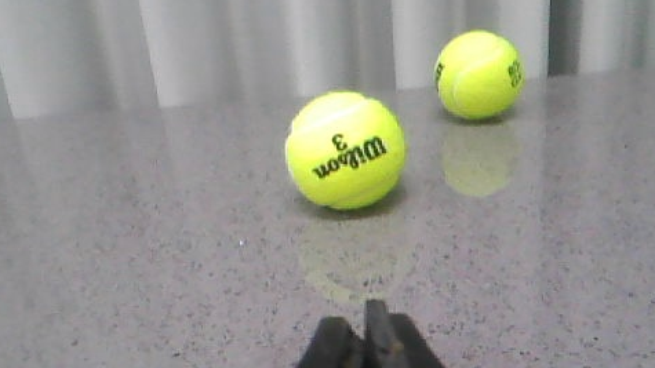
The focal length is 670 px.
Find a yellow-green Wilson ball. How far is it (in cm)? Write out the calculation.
Location: (344, 150)
Edge pixels: (289, 132), (401, 170)
Size in the image = √((401 - 289)² + (170 - 132)²) = 118 px
True size ≈ 6.6 cm
Distance = focal length · true size / size in the image = 670 · 6.6 / 118 = 37.5 cm
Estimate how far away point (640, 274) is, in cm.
30.3
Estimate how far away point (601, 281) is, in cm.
30.1
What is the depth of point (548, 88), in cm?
60.9
